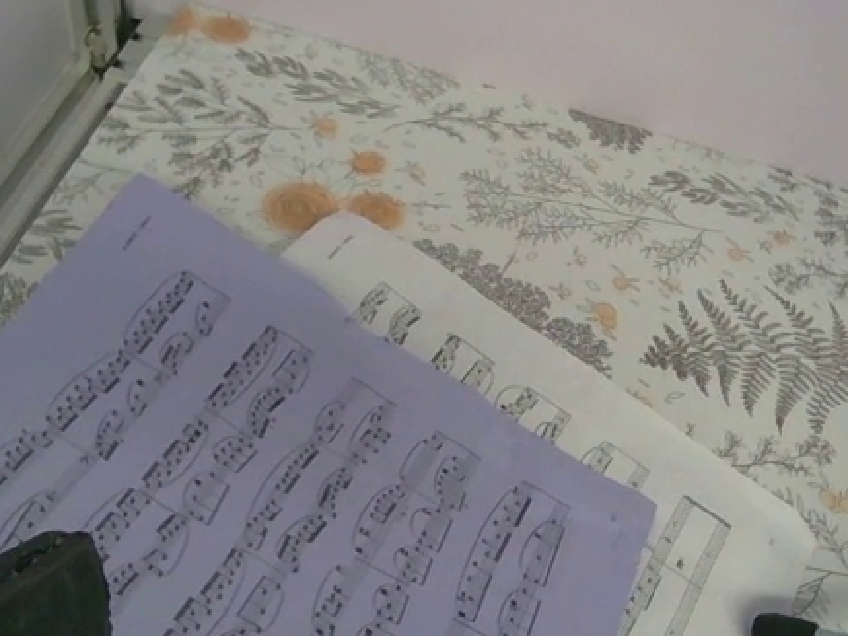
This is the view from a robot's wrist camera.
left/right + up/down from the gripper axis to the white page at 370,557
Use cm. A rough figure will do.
Move the gripper 5 cm to the left and 19 cm down.
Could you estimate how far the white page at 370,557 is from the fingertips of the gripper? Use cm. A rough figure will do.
28 cm away.
